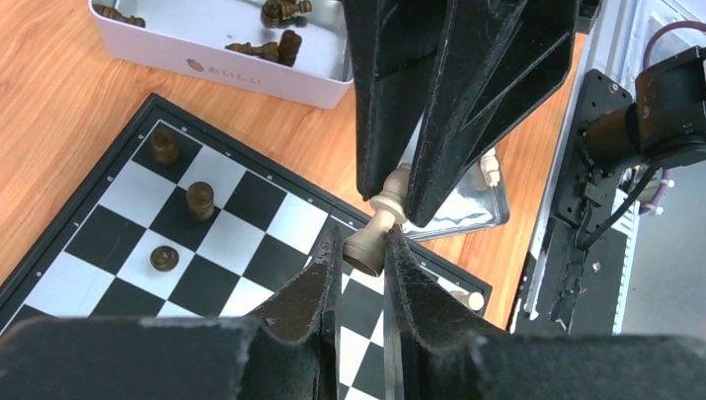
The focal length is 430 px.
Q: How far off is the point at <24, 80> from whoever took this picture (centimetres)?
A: The camera is separated from the point at <24, 80> by 30.8 cm.
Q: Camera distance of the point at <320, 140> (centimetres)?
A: From the look of it, the point at <320, 140> is 37.1 cm from the camera.
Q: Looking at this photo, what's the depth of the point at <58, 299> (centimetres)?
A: The estimated depth of the point at <58, 299> from the camera is 27.1 cm.
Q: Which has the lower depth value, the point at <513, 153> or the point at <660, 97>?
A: Depth-wise, of the point at <513, 153> and the point at <660, 97>, the nearer is the point at <660, 97>.
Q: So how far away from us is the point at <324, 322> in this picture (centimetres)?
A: The camera sees the point at <324, 322> at a depth of 7.5 cm.
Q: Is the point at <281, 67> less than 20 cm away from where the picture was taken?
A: No.
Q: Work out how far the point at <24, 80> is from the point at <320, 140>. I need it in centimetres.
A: Going straight from the point at <24, 80> to the point at <320, 140> covers 21.8 cm.
